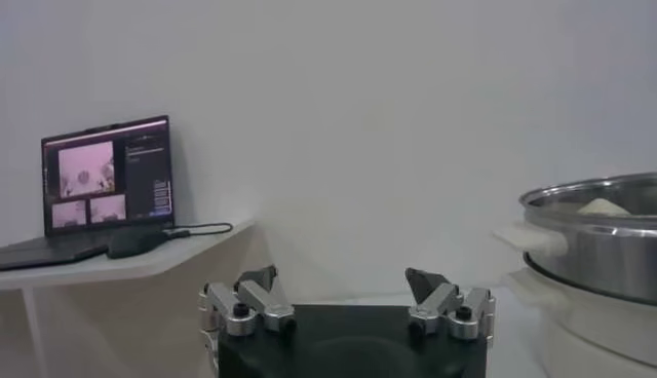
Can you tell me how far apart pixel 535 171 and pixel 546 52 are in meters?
0.227

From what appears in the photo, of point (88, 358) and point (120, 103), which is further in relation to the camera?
point (88, 358)

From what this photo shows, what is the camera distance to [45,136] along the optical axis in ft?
2.893

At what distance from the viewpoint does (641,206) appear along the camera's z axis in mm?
449

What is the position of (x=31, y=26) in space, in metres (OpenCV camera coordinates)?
(-0.770, -0.423, 0.864)

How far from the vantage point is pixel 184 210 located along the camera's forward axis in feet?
2.688

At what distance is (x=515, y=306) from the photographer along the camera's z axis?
0.587 metres

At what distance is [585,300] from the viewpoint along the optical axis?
315 millimetres

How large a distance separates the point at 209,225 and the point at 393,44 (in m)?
0.525

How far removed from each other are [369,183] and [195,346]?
0.594 metres

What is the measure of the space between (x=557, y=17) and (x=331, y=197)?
0.562 m

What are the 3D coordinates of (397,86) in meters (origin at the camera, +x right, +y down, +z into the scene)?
(0.140, -0.215, 0.700)

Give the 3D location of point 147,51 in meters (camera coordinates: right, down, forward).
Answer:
(-0.441, -0.334, 0.808)

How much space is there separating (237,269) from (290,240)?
15.1cm

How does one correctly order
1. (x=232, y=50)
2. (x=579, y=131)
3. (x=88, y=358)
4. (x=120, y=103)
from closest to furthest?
(x=579, y=131) → (x=232, y=50) → (x=120, y=103) → (x=88, y=358)

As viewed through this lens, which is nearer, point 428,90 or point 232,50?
point 428,90

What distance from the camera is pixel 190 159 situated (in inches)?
31.70

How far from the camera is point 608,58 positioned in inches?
24.57

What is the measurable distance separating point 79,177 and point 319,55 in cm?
65.2

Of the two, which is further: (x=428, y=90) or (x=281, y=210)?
(x=281, y=210)

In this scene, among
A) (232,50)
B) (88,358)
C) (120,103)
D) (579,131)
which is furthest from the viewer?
(88,358)

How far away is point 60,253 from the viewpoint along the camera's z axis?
562 mm

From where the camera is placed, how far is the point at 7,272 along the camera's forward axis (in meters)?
0.527
